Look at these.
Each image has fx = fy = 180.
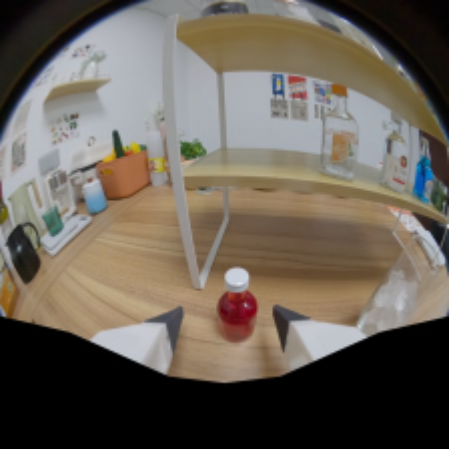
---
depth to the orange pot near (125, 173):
20.1 inches.
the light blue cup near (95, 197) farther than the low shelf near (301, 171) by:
11.6 inches.
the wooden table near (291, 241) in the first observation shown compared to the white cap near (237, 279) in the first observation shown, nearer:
The white cap.
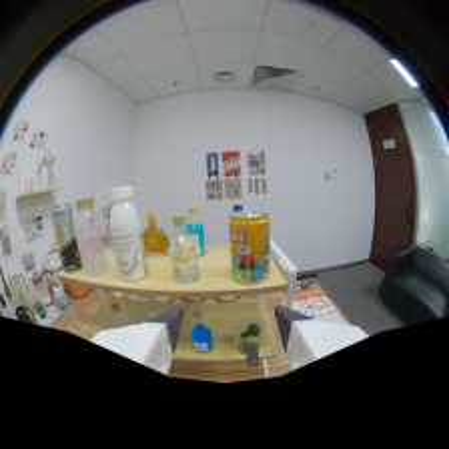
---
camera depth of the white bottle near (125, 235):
9.0 inches.
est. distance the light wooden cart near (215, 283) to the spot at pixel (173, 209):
75.1 inches.
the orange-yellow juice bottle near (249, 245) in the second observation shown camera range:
8.5 inches.
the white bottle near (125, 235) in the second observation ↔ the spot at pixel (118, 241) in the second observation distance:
0.6 inches.
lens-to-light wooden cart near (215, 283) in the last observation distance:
9.5 inches.
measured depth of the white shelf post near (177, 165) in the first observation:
5.6 inches.
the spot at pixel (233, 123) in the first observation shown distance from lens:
64.9 inches.
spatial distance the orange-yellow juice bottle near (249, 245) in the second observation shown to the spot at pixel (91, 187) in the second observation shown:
61.7 inches.
